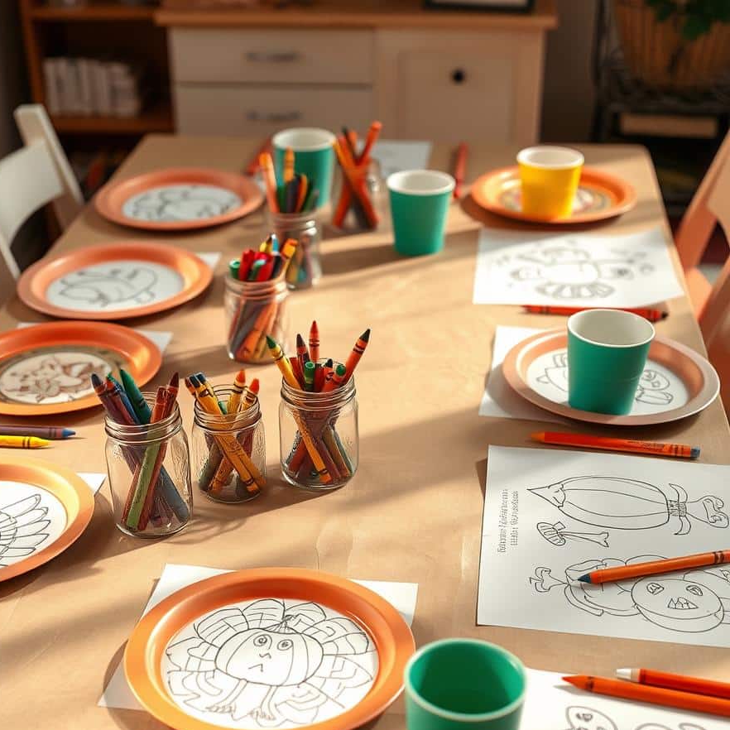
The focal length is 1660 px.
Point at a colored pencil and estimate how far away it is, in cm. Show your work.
Location: (617, 444)
Edges: (530, 435), (699, 453)
Span in the image = sqrt((699 - 530)^2 + (453 - 435)^2) = 170 px
True span ≈ 15.6 cm
Distance from the camera = focal length * true span / span in the image = 1660 * 15.6 / 170 = 152.3 cm
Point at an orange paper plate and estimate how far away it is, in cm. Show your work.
Location: (269, 657)
Edges: (124, 665), (414, 649)
Span in the image = sqrt((414 - 124)^2 + (665 - 649)^2) = 290 px
True span ≈ 22.5 cm
Distance from the camera = focal length * true span / span in the image = 1660 * 22.5 / 290 = 128.8 cm
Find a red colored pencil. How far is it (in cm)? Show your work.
Location: (573, 311)
Edges: (524, 309), (666, 314)
Span in the image = sqrt((666 - 524)^2 + (314 - 309)^2) = 142 px
True span ≈ 15.2 cm
Distance from the camera = focal length * true span / span in the image = 1660 * 15.2 / 142 = 177.7 cm
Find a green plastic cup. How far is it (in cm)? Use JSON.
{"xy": [462, 725], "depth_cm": 111.5}
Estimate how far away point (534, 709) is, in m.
1.238
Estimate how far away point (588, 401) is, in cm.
156.7
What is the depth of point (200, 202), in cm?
210.9
